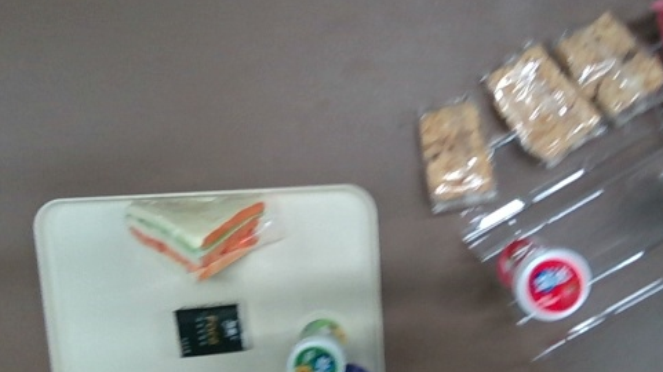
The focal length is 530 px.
[request] In a top-bottom mirrored copy of this photo, which side shows the tray seen at column 110, row 292, right or left?
[reply] Left
[request] If this photo were rotated 180 degrees, would the lid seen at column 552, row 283 end up left of centre?
[reply] Yes
